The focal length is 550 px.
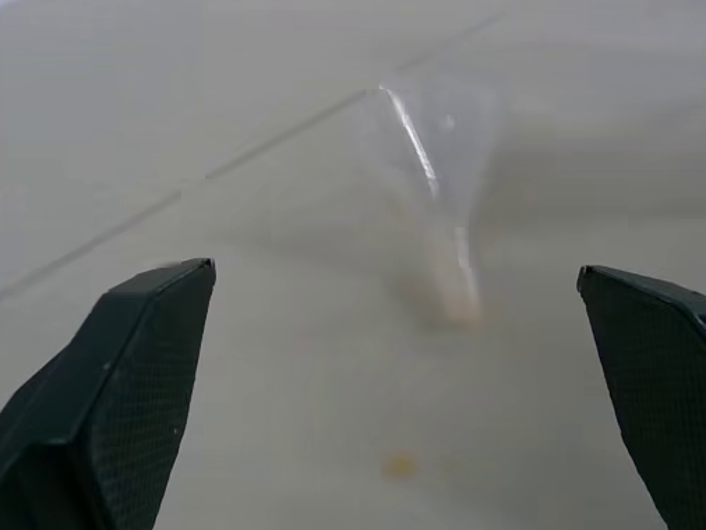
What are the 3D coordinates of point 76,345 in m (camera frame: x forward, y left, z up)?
(0.066, 0.033, -0.010)

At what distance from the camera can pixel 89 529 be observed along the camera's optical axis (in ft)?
0.206

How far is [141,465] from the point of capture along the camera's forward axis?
70 millimetres

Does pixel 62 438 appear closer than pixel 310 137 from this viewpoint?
Yes

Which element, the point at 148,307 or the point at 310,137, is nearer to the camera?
the point at 148,307

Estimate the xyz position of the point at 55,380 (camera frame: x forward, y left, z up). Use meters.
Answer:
(0.062, 0.033, -0.013)

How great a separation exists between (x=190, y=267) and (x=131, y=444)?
1.29 inches

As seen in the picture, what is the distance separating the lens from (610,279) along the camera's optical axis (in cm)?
9.3

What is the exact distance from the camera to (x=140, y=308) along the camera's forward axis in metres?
0.071

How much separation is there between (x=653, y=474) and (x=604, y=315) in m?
0.027

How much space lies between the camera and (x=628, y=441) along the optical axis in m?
0.088

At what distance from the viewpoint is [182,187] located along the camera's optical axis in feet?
0.855

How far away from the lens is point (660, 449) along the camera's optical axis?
7.8 centimetres

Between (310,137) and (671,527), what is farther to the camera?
(310,137)

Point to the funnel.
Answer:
[433, 190]

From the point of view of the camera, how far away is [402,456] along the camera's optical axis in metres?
0.128

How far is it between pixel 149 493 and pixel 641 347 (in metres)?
0.073

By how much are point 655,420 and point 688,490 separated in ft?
0.035
